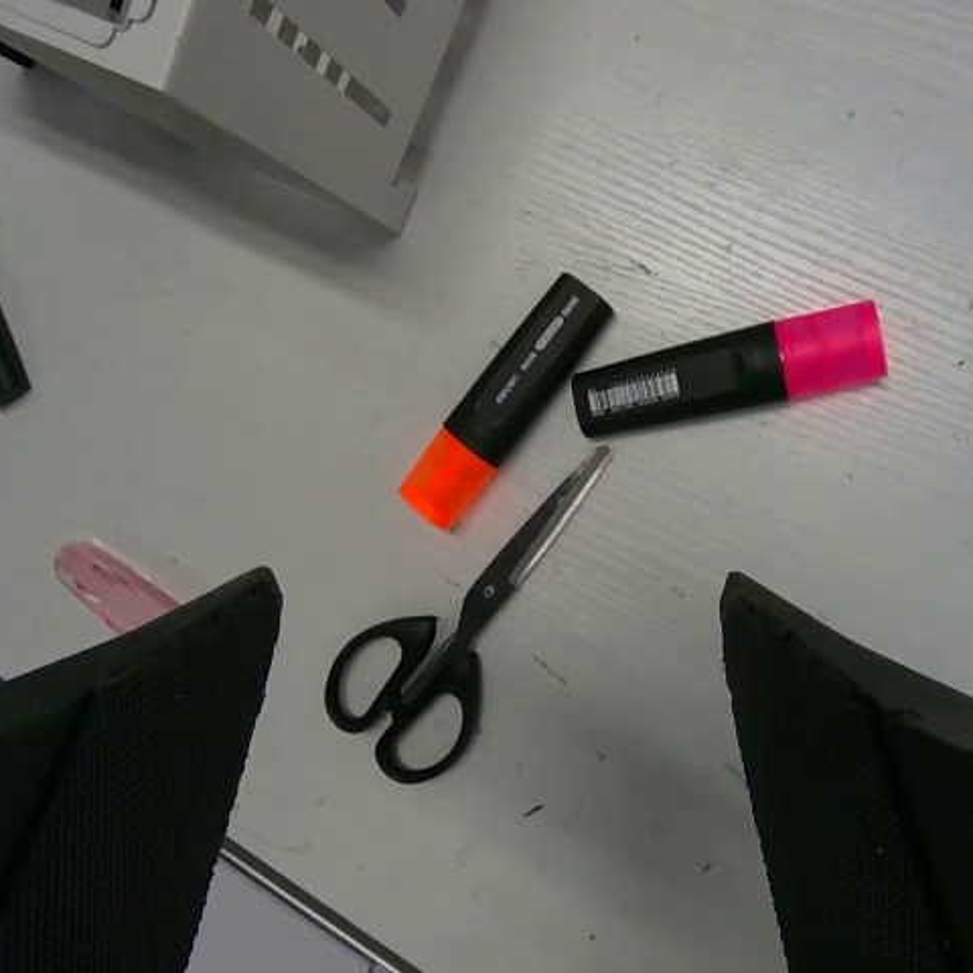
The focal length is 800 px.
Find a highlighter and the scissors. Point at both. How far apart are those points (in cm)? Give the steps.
Highlighter: pixel (505, 400), depth ≈ 29.1 cm
Scissors: pixel (434, 669), depth ≈ 31.4 cm
Gap in the image plane ≈ 10.8 cm
Depth gap = 31.4 - 29.1 = 2.3 cm
Distance = √(gap in the image plane² + depth gap²) = √(10.8² + 2.3²) = 11.0 cm
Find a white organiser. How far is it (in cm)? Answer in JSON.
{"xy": [317, 86], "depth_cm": 23.8}
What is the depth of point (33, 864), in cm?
7.7
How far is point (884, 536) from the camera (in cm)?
27.0
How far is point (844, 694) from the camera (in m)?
0.091
